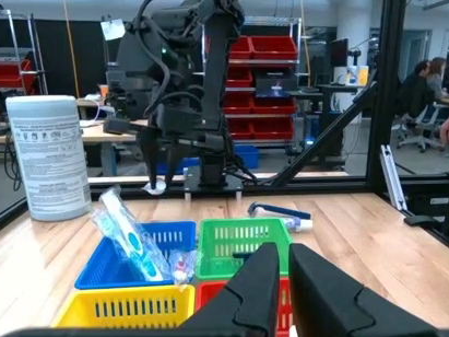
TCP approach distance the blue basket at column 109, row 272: 9.7 in.
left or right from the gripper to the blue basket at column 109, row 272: Left.
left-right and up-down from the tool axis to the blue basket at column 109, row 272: Left: 6.7 in, down: 6.1 in.
